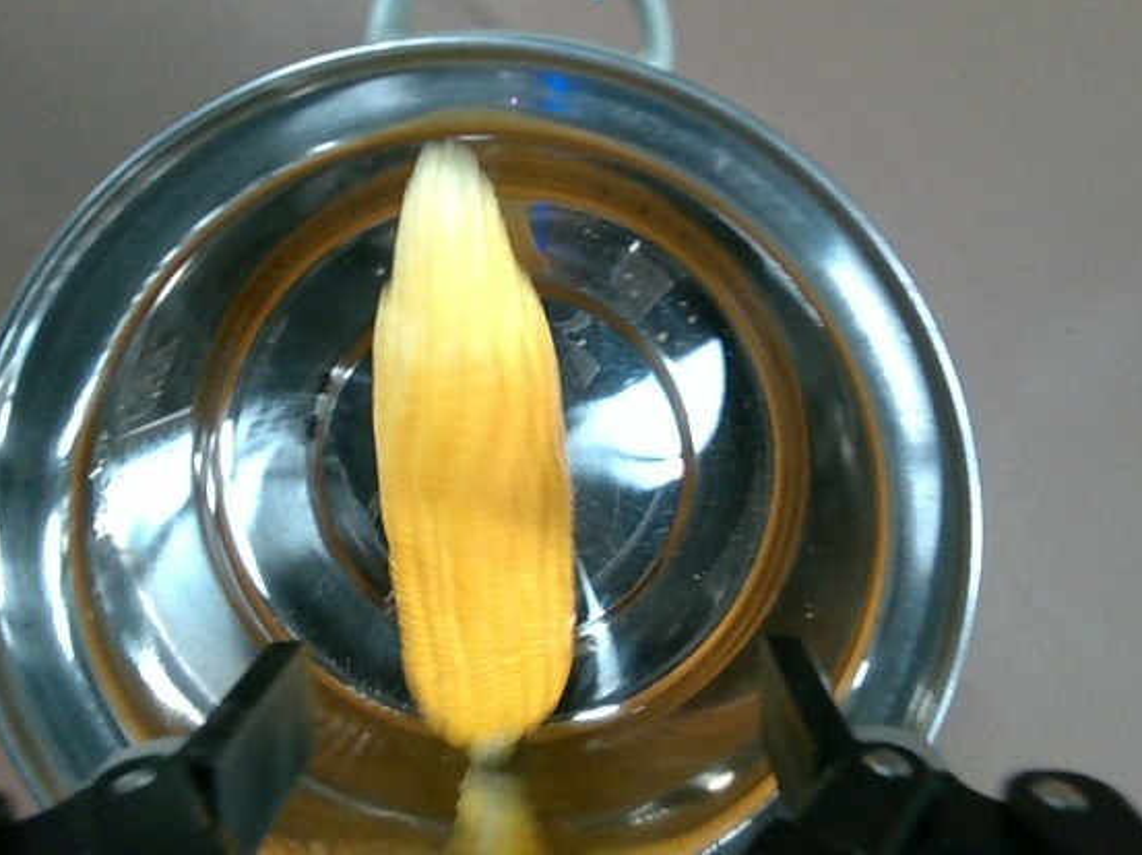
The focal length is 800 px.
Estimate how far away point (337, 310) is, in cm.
24.4
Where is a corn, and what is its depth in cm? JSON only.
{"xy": [476, 484], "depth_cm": 20.1}
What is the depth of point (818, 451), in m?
0.242
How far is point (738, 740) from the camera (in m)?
0.234
